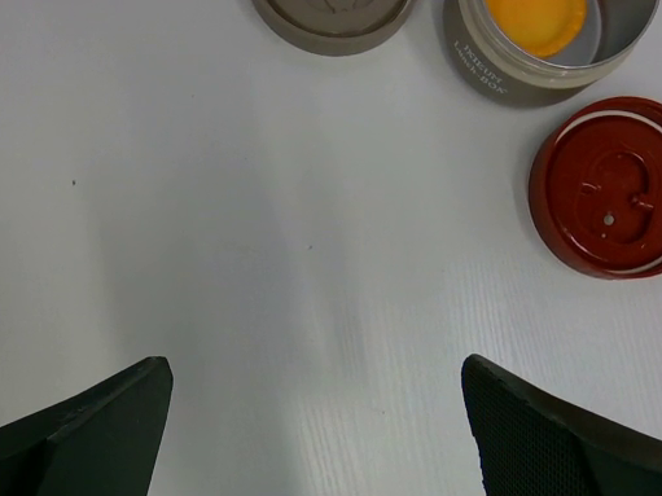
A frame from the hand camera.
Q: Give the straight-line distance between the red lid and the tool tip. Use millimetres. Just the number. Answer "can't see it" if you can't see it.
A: 290
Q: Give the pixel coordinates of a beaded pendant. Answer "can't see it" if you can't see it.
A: can't see it
